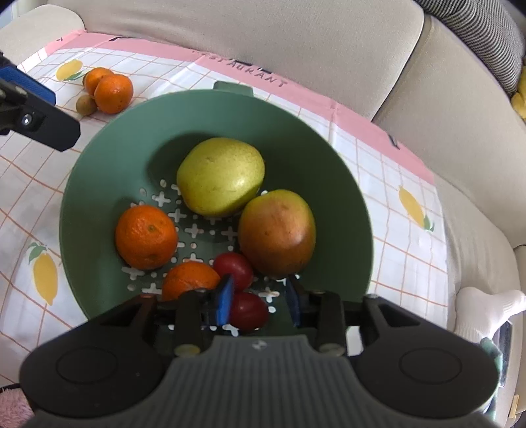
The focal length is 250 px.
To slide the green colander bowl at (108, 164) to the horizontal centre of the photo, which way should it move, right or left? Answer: right
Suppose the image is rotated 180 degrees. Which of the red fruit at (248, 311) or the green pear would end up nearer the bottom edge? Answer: the green pear
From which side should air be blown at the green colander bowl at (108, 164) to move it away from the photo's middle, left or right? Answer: right
